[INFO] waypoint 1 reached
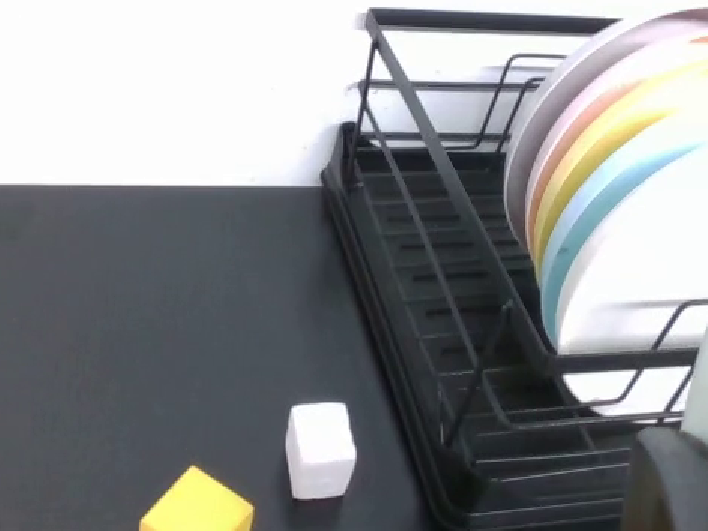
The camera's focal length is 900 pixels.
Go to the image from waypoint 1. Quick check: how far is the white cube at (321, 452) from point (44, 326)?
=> 19.1 centimetres or so.
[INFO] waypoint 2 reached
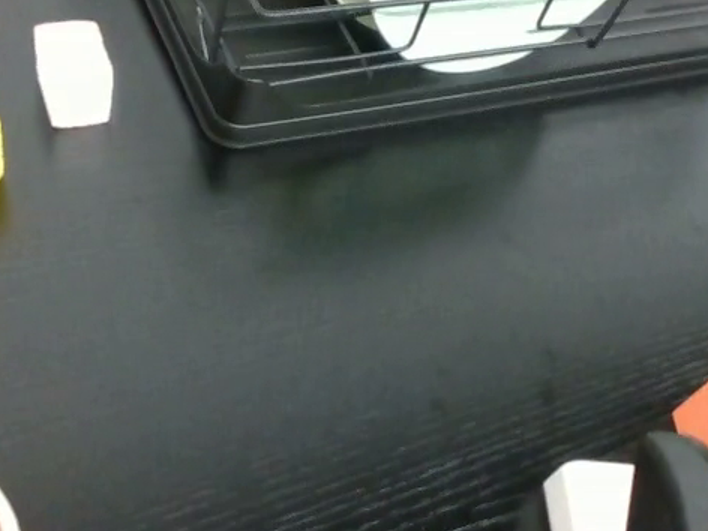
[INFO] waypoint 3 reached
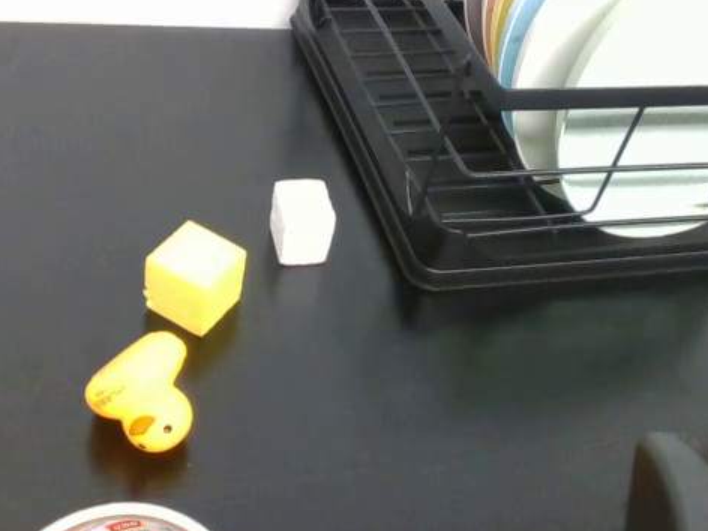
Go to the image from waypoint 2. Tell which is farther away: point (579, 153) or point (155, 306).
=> I think point (579, 153).
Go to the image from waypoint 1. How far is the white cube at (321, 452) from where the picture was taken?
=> Roughly 45.5 centimetres.
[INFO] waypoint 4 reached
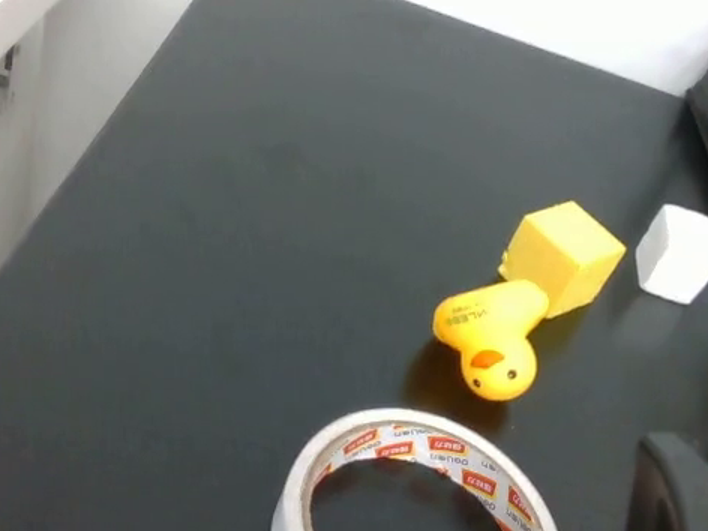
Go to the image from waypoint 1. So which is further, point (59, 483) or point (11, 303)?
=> Point (11, 303) is the more distant one.
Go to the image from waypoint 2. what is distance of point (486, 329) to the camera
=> Looks like 43.6 centimetres.
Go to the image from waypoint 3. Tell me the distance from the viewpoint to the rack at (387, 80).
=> Roughly 66.9 centimetres from the viewpoint.
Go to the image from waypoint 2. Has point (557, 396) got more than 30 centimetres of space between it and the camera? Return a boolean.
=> true
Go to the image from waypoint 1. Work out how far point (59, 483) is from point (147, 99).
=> They're about 26.0 centimetres apart.
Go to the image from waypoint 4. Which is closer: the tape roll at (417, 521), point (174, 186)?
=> The nearer one is the tape roll at (417, 521).
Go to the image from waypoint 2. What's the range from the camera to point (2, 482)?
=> 33.8 centimetres or so.
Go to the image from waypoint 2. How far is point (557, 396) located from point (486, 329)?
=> I'd say 4.5 centimetres.
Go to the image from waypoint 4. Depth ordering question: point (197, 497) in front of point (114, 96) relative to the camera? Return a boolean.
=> true
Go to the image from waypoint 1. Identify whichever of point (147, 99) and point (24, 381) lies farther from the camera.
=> Point (147, 99) is farther.
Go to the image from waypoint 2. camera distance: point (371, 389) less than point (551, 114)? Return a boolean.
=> true
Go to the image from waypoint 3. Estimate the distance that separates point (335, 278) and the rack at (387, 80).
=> Around 21.2 centimetres.
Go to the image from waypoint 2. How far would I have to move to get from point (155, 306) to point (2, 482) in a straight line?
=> roughly 9.7 centimetres
